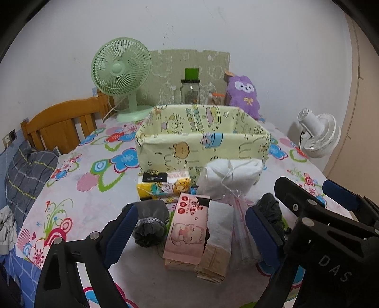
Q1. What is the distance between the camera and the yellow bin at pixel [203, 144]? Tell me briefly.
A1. Depth: 7.2 inches.

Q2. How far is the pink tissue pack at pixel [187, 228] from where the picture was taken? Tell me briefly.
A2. Close to 5.9 inches.

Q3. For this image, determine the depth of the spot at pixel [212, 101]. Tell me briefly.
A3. Roughly 22.9 inches from the viewpoint.

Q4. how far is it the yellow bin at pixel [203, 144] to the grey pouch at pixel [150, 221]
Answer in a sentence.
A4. I get 4.4 inches.

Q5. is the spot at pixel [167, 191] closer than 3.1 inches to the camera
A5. no

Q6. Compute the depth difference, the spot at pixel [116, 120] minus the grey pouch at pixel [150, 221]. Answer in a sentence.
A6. I'd say 14.9 inches.

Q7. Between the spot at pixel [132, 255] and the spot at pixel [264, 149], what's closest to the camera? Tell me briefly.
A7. The spot at pixel [132, 255], by the look of it.

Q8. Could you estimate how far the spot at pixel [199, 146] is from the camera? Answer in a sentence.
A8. The camera is 7.2 inches from the spot at pixel [199, 146].

